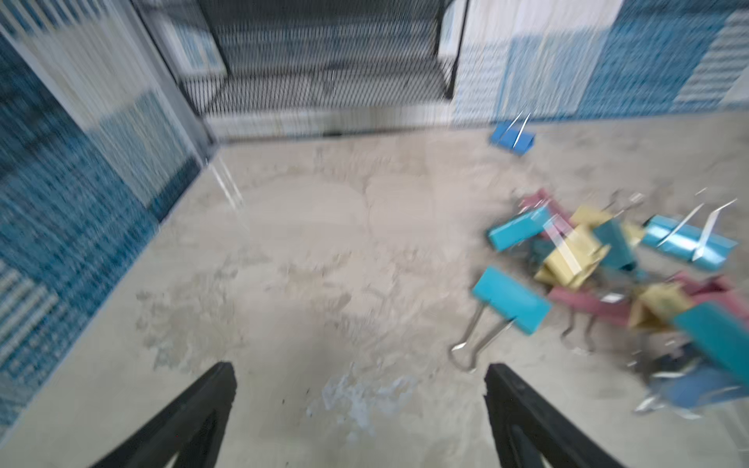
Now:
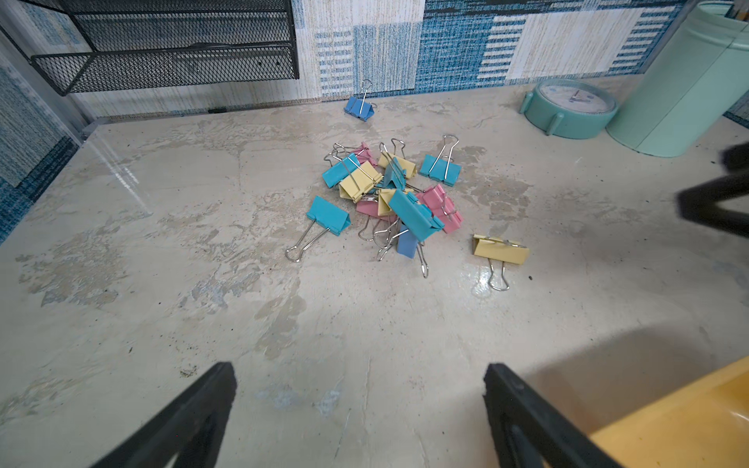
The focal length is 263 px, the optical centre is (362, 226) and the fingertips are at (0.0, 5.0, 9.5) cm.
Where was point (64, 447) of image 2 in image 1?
out of view
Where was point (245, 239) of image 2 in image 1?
[387, 316]
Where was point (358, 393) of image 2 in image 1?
out of view
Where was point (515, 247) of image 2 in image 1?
out of view
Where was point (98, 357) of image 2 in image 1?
out of view
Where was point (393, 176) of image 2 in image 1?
[629, 256]
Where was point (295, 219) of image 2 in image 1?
[453, 294]
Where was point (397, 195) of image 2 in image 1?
[702, 312]
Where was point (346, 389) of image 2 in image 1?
out of view
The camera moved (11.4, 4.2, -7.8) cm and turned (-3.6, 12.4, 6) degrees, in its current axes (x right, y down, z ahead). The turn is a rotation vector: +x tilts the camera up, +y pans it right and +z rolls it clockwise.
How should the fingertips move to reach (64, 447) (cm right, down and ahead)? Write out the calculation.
In image 1: out of view, so can't triangulate
Depth: about 18.9 cm
Right of the camera: about -21.5 cm
Down from the camera: about 15.0 cm
Offset = (right, down, depth) - fingertips = (-21.5, 15.0, 18.9) - (0.0, 5.0, 9.5) = (-21.5, 10.0, 9.4) cm
Would closing now pinch that exact spot? no
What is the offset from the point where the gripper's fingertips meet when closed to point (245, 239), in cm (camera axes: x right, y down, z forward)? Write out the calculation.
In image 1: (387, 316)
Lens distortion: small
Without the rotation = (387, 316) rotated by (3.6, -12.4, -6) degrees = (338, 298)
Shift in x = 338 - 245 = 93 px
Pixels from centre = 338 - 362 = -24 px
Depth = (focal length * move right - pixels from centre * move ahead) / shift = (263 * 11.4 - (-24) * (-7.8)) / 93 = (2998.2 - 187.2) / 93 = 2811 / 93 = 30.2 cm
Right of the camera = (x - centre x) * depth / focal length = (245 - 362) * 30.2 / 263 = -13.4 cm
Down from the camera = (y - centre y) * depth / focal length = (239 - 226) * 30.2 / 263 = 1.5 cm
Offset = (right, down, depth) - fingertips = (-13.4, 1.5, 30.2) - (0.0, 5.0, 9.5) = (-13.4, -3.5, 20.7) cm
Would closing now pinch that exact spot? no
